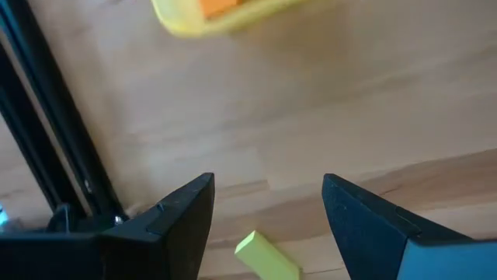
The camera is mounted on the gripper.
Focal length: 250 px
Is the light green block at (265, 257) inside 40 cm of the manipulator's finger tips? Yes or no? Yes
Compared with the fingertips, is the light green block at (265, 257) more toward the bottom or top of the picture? Bottom
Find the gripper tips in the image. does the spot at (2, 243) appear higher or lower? Lower
